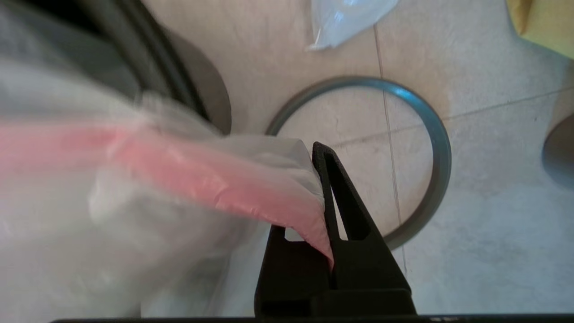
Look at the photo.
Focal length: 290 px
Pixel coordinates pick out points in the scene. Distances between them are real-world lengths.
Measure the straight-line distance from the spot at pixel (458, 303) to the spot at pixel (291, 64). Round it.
approx. 47 cm
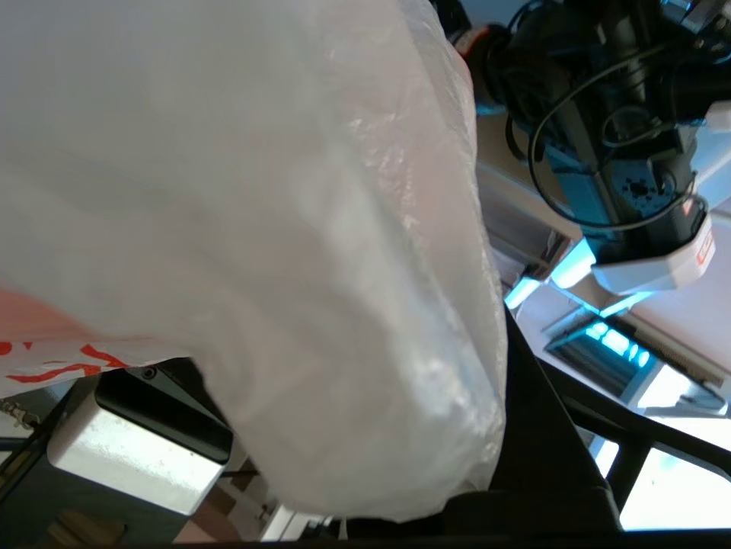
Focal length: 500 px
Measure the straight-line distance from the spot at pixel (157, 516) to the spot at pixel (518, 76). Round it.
approx. 49 cm
